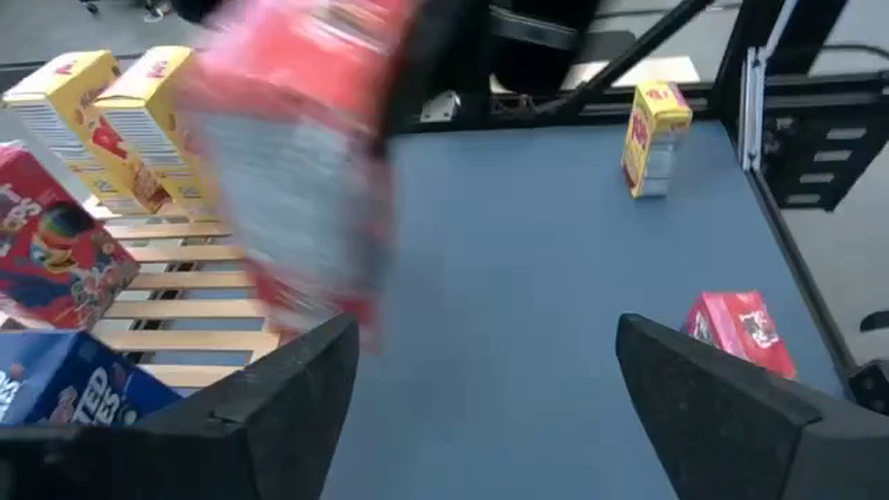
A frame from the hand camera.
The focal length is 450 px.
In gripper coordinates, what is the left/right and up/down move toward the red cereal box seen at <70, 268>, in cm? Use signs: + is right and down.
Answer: (-28.0, 6.2)
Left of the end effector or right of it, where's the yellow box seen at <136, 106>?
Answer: left
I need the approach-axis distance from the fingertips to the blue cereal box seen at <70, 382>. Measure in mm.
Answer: 53
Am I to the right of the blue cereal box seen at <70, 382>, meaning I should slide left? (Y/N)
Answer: Y
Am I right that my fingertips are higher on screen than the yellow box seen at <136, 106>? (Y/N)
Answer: N
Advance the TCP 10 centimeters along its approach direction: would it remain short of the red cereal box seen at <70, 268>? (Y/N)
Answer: Y
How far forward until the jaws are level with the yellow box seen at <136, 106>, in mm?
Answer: 218
